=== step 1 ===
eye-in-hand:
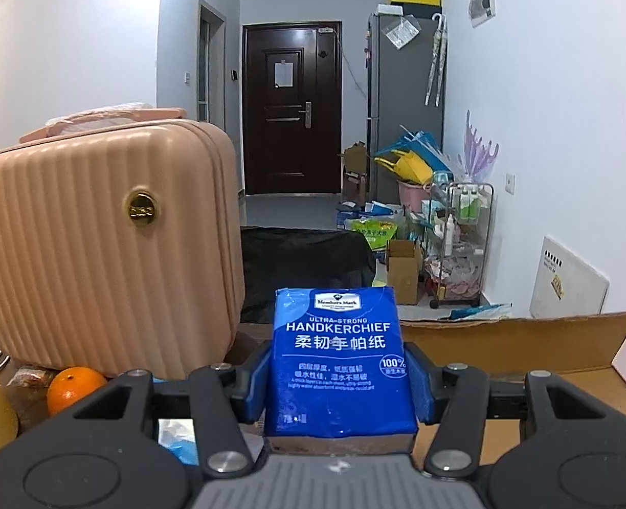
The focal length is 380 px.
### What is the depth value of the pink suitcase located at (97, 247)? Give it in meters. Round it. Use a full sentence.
The distance between the lens and the pink suitcase located at (97, 247) is 0.27 m.

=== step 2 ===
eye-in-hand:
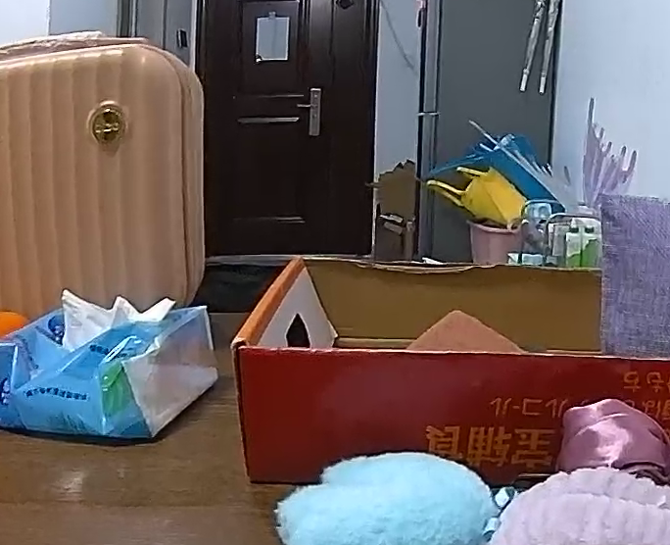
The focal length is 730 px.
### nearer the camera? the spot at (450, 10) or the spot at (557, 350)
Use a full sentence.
Comparing the spot at (450, 10) and the spot at (557, 350), the smaller distance from the camera belongs to the spot at (557, 350).

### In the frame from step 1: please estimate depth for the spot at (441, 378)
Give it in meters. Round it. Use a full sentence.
The spot at (441, 378) appears at a camera distance of 0.10 m.

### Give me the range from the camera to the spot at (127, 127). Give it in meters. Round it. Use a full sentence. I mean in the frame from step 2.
The camera sees the spot at (127, 127) at a depth of 0.51 m.

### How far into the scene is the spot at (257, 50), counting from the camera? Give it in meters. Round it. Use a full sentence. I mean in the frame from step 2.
Relative to the camera, the spot at (257, 50) sits at a depth of 4.74 m.

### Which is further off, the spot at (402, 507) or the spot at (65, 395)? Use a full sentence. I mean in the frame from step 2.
Out of the spot at (402, 507) and the spot at (65, 395), the one further from the camera is the spot at (65, 395).

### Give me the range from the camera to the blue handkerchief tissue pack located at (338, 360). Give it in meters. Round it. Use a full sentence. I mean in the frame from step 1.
The scene depth at the blue handkerchief tissue pack located at (338, 360) is 0.13 m.

